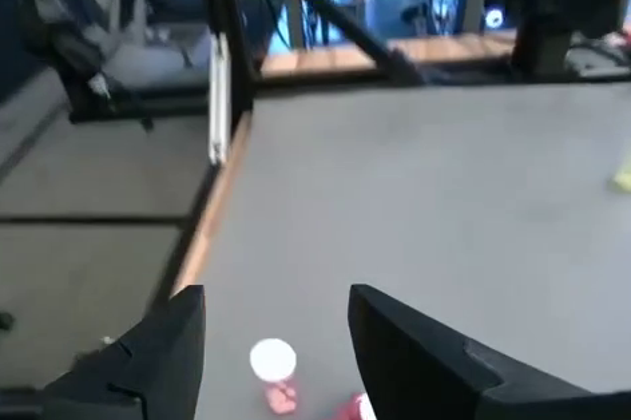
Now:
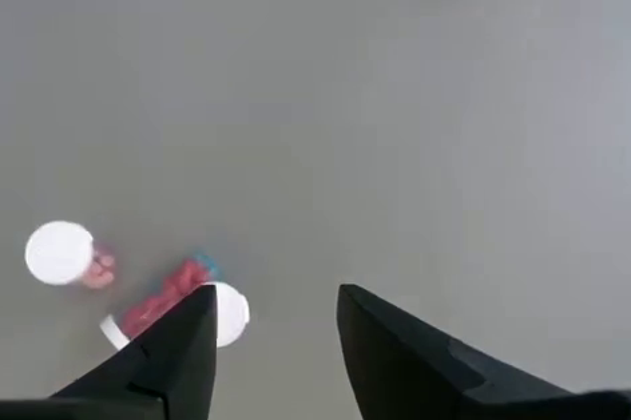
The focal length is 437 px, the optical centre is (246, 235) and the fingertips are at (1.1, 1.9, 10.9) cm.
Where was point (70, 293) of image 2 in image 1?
[261, 413]
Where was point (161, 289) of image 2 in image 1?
[334, 415]
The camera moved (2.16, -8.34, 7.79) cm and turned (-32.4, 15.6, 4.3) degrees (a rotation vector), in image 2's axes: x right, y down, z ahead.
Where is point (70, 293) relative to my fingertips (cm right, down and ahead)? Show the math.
Same point in image 1: (261, 413)
Lens distortion: small
Corrected for the turn = (261, 413) rotated by (32.4, -15.6, -4.3) degrees = (143, 159)
Parallax in y = 159 - 293 = -134 px
Pixels from centre = 159 - 235 = -76 px
Depth = (focal length * move down - pixels from centre * move ahead) / parallax = (437 * (-8.34) - (-76) * 7.79) / (-134) = (-3644.58 - (-592.04)) / (-134) = -3052.54 / (-134) = 22.8 cm
Right of the camera = (x - centre x) * depth / focal length = (70 - 246) * 22.8 / 437 = -9.2 cm
Down from the camera = (y - centre y) * depth / focal length = (293 - 235) * 22.8 / 437 = 3.0 cm
Offset = (right, down, depth) - fingertips = (-9.2, 3.0, 22.8) - (1.1, 1.9, 10.9) = (-10.3, 1.1, 11.9) cm
Between the fingers? no
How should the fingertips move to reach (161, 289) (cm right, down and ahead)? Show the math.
Same point in image 1: (334, 415)
Lens distortion: small
Corrected for the turn = (334, 415) rotated by (32.4, -15.6, -4.3) degrees = (212, 154)
Parallax in y = 154 - 289 = -135 px
Pixels from centre = 154 - 235 = -81 px
Depth = (focal length * move down - pixels from centre * move ahead) / parallax = (437 * (-8.34) - (-81) * 7.79) / (-135) = (-3644.58 - (-630.99)) / (-135) = -3013.59 / (-135) = 22.3 cm
Right of the camera = (x - centre x) * depth / focal length = (161 - 246) * 22.3 / 437 = -4.3 cm
Down from the camera = (y - centre y) * depth / focal length = (289 - 235) * 22.3 / 437 = 2.8 cm
Offset = (right, down, depth) - fingertips = (-4.3, 2.8, 22.3) - (1.1, 1.9, 10.9) = (-5.4, 0.9, 11.4) cm
Between the fingers? no
